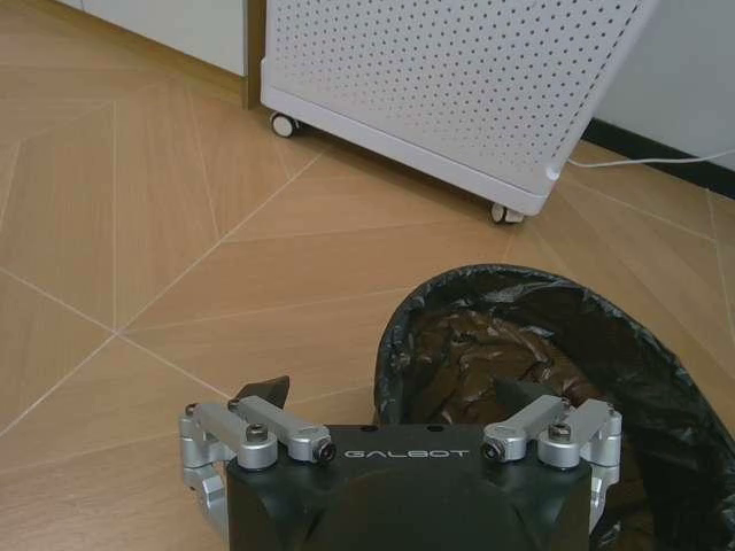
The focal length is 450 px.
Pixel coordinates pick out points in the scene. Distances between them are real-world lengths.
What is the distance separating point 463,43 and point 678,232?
64.5cm

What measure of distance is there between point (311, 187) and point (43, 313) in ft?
1.468

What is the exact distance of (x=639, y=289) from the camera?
795 millimetres

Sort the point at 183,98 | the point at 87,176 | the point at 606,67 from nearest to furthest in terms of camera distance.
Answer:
the point at 606,67 < the point at 87,176 < the point at 183,98

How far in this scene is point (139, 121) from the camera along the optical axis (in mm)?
848

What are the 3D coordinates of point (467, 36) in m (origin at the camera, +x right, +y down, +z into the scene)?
(0.138, -0.349, 0.638)

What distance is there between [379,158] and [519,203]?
0.301 m

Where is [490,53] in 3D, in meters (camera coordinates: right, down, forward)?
(0.171, -0.325, 0.639)

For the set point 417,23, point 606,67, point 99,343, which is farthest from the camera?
point 417,23

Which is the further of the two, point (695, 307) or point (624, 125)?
point (624, 125)

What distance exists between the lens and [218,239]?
683 mm

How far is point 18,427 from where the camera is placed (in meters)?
0.454

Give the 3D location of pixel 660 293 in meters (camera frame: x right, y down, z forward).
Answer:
(0.518, 0.021, 0.802)

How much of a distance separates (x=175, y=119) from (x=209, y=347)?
1.761 ft

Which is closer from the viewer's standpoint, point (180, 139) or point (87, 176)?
point (87, 176)

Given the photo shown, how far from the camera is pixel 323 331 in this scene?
1.993 feet

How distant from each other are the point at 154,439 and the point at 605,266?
0.768 meters

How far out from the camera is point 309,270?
0.677 meters

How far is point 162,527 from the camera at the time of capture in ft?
1.378

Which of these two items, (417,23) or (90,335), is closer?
(90,335)

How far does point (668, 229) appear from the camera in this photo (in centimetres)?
94.9

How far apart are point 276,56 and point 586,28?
49.7 centimetres

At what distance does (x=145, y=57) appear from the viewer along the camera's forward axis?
3.304 feet
